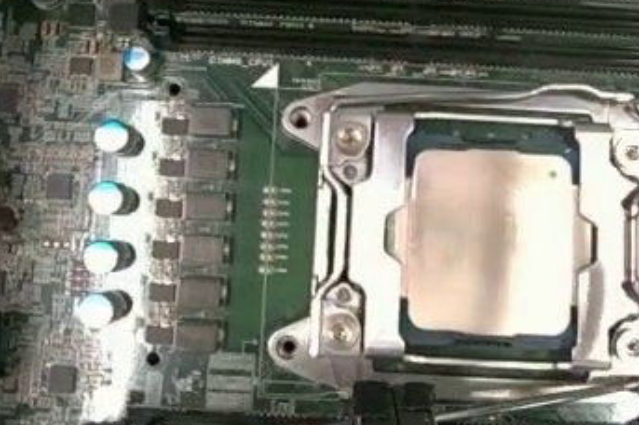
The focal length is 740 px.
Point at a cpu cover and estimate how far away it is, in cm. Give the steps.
Pixel: (345, 237)
Opposite edges: (475, 399), (480, 93)
Size in pixels = √((480 − 475)² + (399 − 93)²) = 306 px
Actual size ≈ 7.4 cm
Distance from the camera = focal length × actual size / size in pixels = 740 × 7.4 / 306 = 17.9 cm
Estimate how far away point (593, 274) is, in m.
0.175
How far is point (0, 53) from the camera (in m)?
0.186
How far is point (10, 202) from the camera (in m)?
0.181
